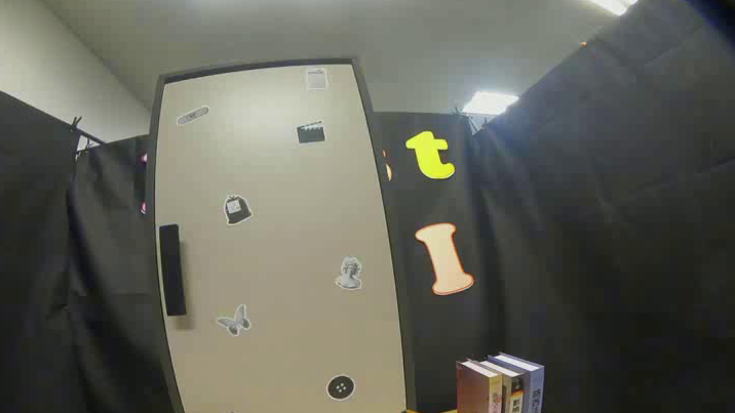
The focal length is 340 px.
(1) Which is closer to the camera if you compare the surface at 484,280 and the surface at 320,299?
Solution: Comparing how far the surface at 484,280 and the surface at 320,299 are from the camera, the nearer is the surface at 320,299.
(2) What's the camera's distance to the surface at 188,257?
Solution: From the viewpoint of this photo, the surface at 188,257 is 413 millimetres away.
(3) The surface at 316,238: more than 240 millimetres from the lens or not?
Solution: Yes.
(4) Please report the distance between the lens and the dark handle located at 171,271.
Solution: Looking through the camera, the dark handle located at 171,271 is about 395 millimetres away.
(5) What's nearer the camera in this picture, the surface at 37,264 or the tall pale cabinet located at 281,274?
Solution: Of the surface at 37,264 and the tall pale cabinet located at 281,274, nearest the camera position is the tall pale cabinet located at 281,274.
(6) The tall pale cabinet located at 281,274 to the dark handle located at 171,271, how far?
Solution: Going straight from the tall pale cabinet located at 281,274 to the dark handle located at 171,271 covers 155 millimetres.
